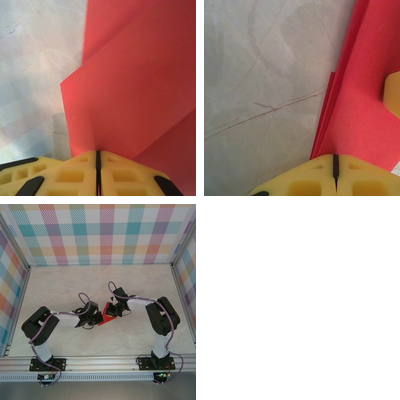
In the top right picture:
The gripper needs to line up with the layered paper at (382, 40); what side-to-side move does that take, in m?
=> Right: 0.021 metres
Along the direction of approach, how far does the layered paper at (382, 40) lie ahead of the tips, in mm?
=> Around 31 millimetres
